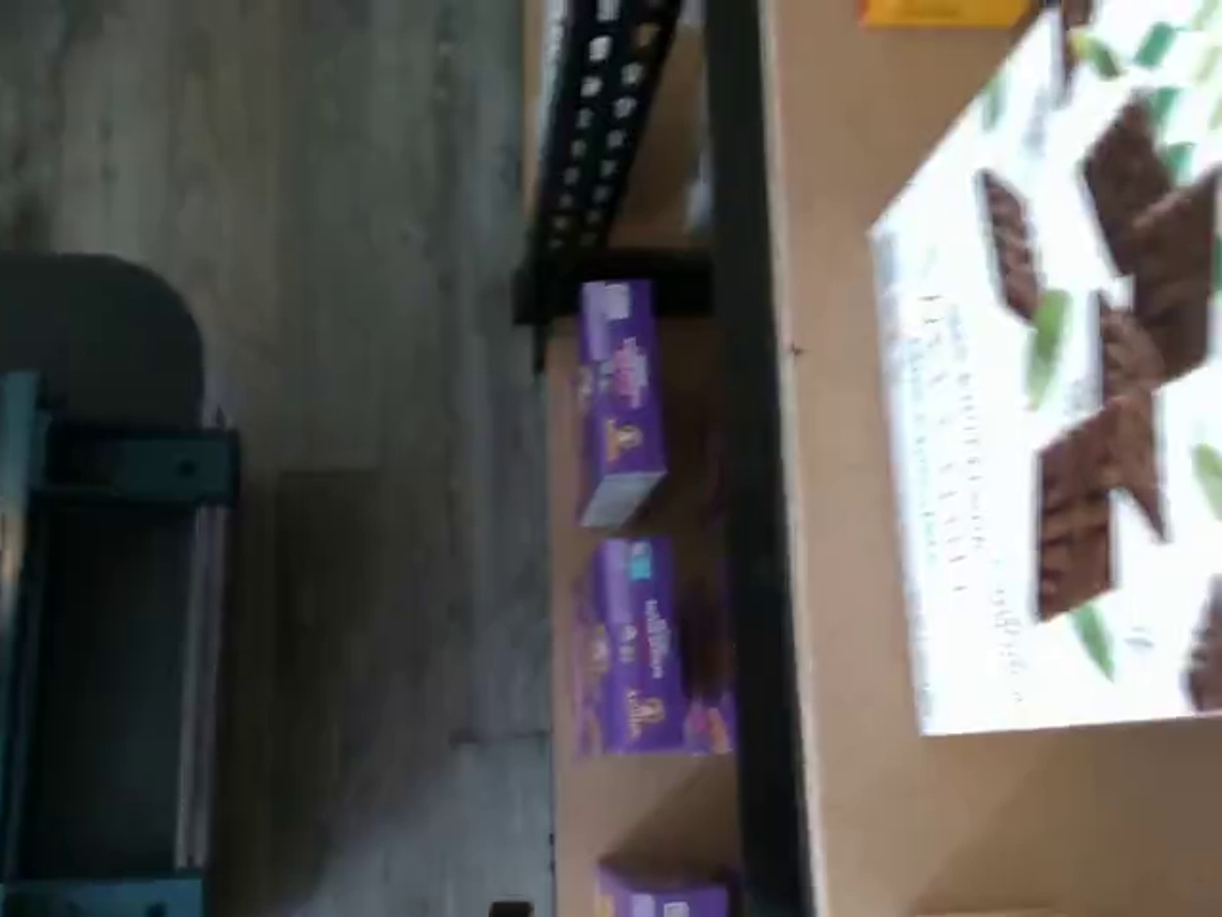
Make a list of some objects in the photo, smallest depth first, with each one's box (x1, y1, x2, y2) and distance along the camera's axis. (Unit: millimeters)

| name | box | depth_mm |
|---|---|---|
| black perforated metal post | [516, 0, 682, 369] | 673 |
| purple box | [573, 539, 687, 755] | 743 |
| purple box | [577, 281, 666, 527] | 778 |

